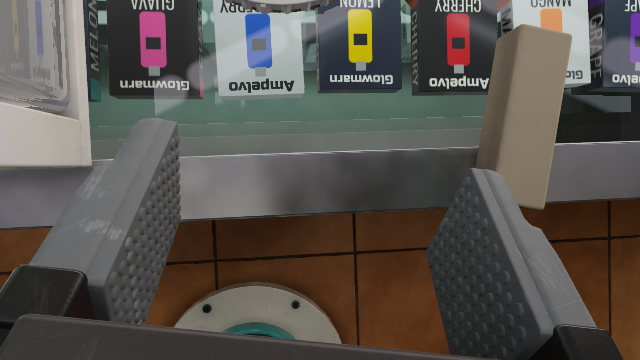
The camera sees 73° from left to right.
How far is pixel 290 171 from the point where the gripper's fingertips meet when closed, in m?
0.176

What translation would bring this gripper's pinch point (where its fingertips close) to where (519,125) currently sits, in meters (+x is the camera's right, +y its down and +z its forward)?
(0.132, -0.040, 0.155)

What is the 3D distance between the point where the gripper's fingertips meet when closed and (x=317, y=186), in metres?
0.177

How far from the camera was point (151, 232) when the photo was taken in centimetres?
10.0

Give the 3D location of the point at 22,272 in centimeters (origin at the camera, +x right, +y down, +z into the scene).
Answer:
(-4.9, 1.5, 7.1)

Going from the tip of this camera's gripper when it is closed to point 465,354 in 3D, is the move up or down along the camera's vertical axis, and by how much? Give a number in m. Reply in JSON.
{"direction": "down", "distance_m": 0.040}

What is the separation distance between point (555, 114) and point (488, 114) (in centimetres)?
4.2

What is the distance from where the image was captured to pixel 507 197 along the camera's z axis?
0.115 meters

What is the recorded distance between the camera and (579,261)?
4.481 ft

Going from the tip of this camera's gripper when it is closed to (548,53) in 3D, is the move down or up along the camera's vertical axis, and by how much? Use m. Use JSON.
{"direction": "up", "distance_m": 0.088}

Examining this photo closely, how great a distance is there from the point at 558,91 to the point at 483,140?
2.20 inches

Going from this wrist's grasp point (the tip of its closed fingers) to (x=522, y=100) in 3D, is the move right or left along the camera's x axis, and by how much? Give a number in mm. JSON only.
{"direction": "right", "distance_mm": 134}

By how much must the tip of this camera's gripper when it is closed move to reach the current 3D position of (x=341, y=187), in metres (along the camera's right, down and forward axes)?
(0.016, 0.001, 0.179)

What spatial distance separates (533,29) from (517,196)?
0.362 feet

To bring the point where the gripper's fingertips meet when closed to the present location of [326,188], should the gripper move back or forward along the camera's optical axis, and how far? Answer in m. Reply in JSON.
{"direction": "forward", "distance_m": 0.178}

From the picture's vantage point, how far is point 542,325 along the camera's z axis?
3.38 inches

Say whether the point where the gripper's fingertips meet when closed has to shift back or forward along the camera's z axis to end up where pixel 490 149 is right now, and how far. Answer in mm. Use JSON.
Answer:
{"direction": "forward", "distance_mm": 167}

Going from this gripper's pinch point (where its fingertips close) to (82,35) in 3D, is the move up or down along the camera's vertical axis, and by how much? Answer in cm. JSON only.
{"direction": "up", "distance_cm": 9.9}

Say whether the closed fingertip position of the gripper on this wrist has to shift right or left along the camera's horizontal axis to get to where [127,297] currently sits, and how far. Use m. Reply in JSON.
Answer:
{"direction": "left", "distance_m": 0.038}

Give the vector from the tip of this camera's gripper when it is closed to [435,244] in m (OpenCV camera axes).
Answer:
(0.038, 0.016, 0.009)
